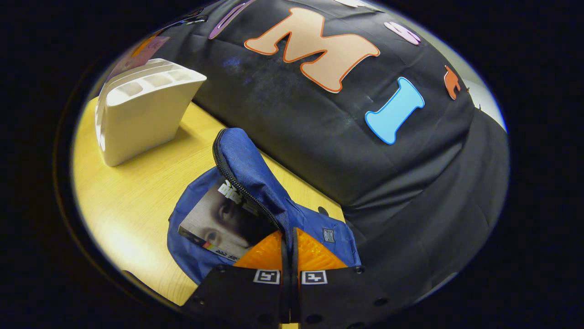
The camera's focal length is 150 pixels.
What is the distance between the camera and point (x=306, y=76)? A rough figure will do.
38 cm
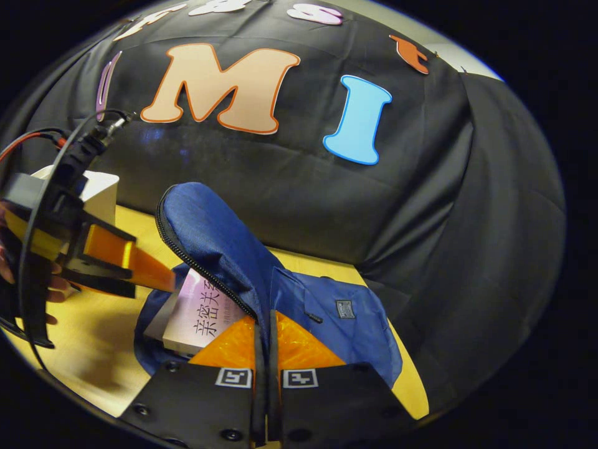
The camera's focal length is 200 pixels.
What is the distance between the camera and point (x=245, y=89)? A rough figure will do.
38 cm
